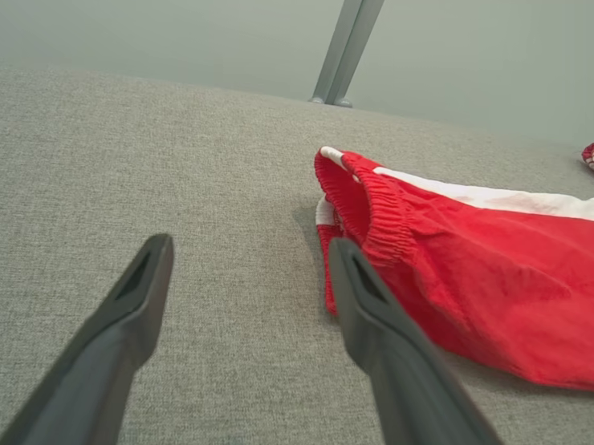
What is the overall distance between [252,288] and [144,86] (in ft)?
0.821

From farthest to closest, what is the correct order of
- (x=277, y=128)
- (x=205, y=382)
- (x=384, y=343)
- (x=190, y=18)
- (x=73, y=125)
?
1. (x=190, y=18)
2. (x=277, y=128)
3. (x=73, y=125)
4. (x=205, y=382)
5. (x=384, y=343)

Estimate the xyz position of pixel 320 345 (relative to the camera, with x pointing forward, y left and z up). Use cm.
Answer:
(21.3, -1.3, -6.6)

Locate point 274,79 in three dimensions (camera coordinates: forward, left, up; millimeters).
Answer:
(744, 42, 273)

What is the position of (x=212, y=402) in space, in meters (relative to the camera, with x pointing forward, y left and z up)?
(0.174, 0.039, -0.083)

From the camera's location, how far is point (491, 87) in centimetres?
88.7

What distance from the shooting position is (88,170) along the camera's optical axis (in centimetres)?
25.1

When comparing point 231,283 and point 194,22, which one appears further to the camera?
point 194,22

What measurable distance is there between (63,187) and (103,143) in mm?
57

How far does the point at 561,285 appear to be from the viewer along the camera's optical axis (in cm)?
23.8

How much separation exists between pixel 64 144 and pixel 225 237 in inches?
5.54

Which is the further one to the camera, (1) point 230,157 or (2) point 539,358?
(1) point 230,157

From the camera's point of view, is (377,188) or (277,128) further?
(277,128)

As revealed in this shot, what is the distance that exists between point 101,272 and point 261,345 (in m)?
0.095

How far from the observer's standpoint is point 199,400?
0.173 meters

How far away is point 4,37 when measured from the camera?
556mm

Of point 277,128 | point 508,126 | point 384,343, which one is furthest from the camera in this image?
point 508,126

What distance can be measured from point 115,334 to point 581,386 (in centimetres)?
26.5

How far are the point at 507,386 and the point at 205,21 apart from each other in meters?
0.656

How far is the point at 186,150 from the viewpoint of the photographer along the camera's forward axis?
0.301 meters

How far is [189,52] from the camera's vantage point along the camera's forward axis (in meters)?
0.669

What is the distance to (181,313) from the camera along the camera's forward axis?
19.9cm

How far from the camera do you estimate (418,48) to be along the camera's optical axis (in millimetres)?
793
